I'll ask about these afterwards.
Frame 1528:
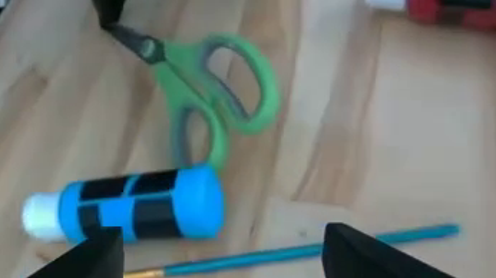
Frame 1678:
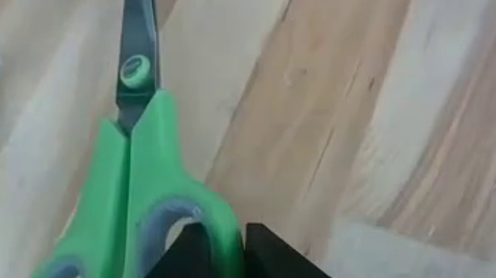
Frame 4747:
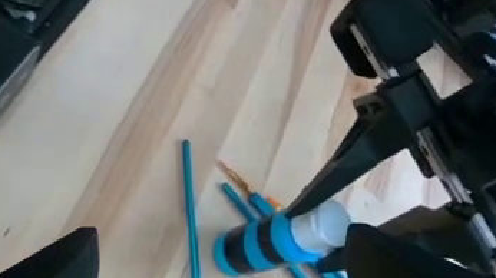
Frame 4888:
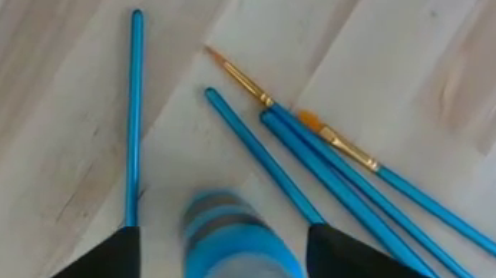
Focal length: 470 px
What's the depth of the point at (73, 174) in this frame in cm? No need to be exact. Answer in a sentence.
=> The point at (73, 174) appears at a camera distance of 18 centimeters.
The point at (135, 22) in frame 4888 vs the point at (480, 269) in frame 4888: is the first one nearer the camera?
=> yes
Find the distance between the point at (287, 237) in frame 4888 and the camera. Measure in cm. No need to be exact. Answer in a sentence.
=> The point at (287, 237) in frame 4888 lies at roughly 20 centimeters from the camera.
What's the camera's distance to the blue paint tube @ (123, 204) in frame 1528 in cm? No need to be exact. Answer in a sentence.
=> The photo places the blue paint tube @ (123, 204) in frame 1528 at a depth of 21 centimeters.
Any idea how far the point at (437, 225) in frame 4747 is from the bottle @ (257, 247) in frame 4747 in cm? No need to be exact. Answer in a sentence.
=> As the crow flies, the point at (437, 225) in frame 4747 to the bottle @ (257, 247) in frame 4747 is 10 centimeters.
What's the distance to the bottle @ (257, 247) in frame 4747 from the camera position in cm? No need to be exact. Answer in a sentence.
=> The bottle @ (257, 247) in frame 4747 has a depth from the camera of 28 centimeters.
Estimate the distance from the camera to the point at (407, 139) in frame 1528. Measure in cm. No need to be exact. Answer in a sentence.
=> The camera is separated from the point at (407, 139) in frame 1528 by 23 centimeters.
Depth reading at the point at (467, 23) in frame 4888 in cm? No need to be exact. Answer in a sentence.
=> The point at (467, 23) in frame 4888 lies at roughly 22 centimeters from the camera.
